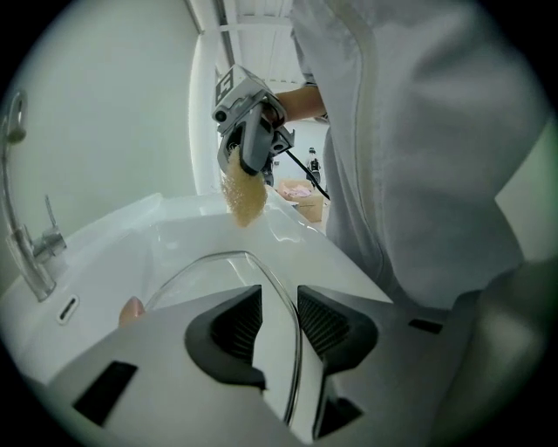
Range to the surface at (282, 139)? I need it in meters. 0.197 m
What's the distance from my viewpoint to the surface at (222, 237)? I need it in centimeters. 33.4 cm
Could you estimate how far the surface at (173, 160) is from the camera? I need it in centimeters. 72.5 cm
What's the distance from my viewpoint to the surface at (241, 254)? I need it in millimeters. 344 mm
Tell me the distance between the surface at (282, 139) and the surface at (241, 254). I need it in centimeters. 29.0 cm
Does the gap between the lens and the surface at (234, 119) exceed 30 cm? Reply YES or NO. NO
